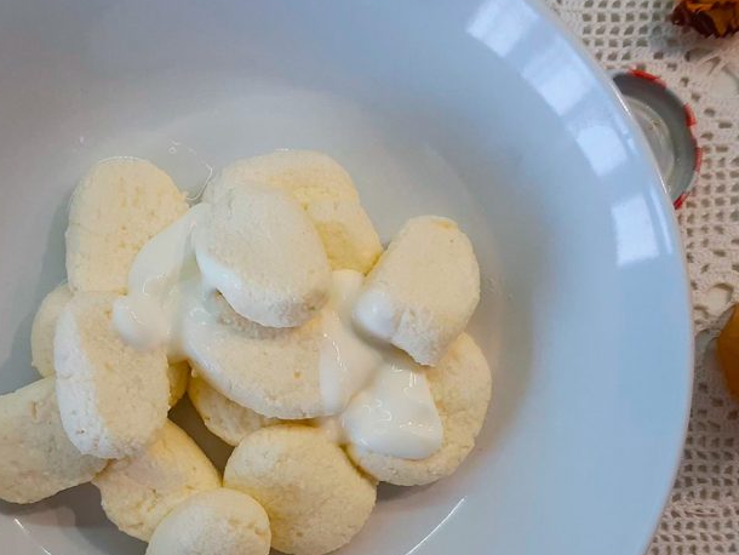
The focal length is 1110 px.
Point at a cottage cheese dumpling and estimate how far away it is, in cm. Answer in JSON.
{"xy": [313, 199], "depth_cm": 28.4}
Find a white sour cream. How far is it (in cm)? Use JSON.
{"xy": [344, 344], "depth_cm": 27.8}
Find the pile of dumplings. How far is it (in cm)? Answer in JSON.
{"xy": [239, 372], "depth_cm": 27.0}
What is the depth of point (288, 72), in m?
0.297
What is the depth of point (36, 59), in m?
0.284
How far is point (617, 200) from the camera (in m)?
0.265
